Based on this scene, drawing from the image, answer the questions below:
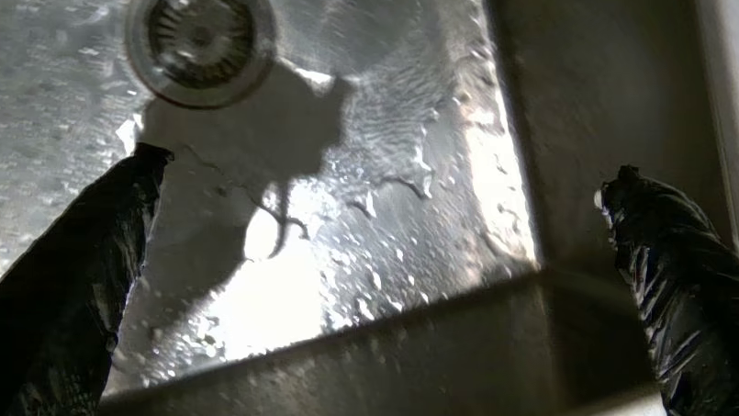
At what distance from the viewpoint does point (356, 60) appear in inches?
19.23

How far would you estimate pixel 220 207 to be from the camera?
0.48 metres

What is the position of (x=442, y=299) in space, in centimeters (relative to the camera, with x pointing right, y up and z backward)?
(6.2, -7.9, -51.9)

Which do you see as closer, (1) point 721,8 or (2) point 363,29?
(1) point 721,8

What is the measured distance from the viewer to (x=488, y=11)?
500mm

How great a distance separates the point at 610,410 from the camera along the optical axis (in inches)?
12.79

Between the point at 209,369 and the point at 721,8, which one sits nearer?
the point at 721,8

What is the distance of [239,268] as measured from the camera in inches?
19.11

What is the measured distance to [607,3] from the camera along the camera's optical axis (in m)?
0.37

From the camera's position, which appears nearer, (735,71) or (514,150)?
(735,71)

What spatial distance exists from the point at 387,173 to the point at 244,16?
0.554ft

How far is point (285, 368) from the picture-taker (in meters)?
0.48

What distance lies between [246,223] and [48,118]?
0.566 feet

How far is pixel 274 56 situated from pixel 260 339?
0.23 metres

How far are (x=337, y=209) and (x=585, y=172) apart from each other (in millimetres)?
189

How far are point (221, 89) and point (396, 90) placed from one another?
141 millimetres

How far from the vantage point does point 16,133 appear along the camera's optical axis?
0.44 metres

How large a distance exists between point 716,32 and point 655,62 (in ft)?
0.10

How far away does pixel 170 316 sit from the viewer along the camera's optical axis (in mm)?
478

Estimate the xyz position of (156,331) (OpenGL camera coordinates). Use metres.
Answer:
(-0.174, -0.101, -0.477)

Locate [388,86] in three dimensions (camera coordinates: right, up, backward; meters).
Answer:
(0.015, 0.098, -0.495)
